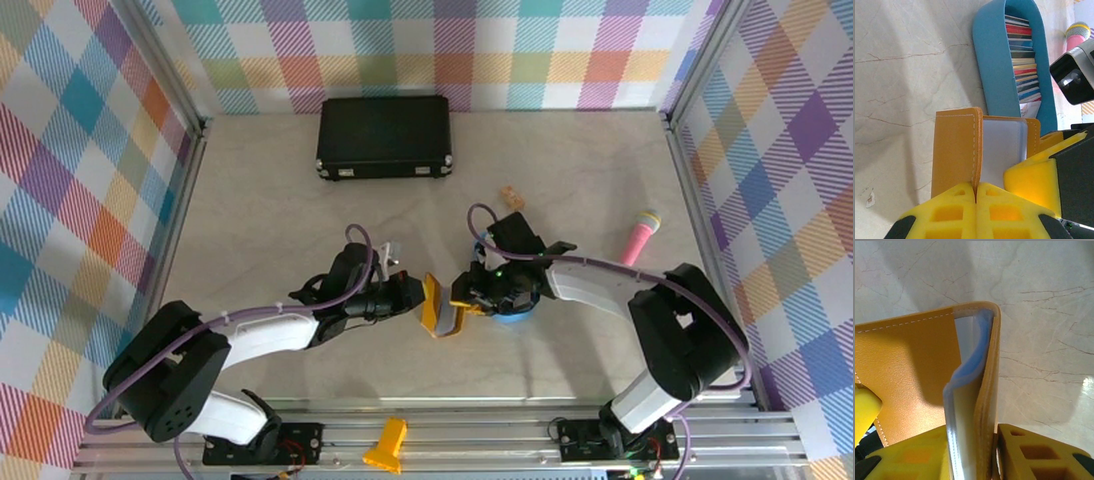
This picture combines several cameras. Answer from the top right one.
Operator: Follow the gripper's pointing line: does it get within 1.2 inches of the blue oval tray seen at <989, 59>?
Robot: no
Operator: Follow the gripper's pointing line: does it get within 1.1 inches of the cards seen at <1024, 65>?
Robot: no
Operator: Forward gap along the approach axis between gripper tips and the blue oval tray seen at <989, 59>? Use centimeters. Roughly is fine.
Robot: ~13 centimeters
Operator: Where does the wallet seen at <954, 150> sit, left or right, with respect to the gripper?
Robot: left
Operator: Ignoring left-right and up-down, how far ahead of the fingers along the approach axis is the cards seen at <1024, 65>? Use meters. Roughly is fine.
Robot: ~0.17 meters
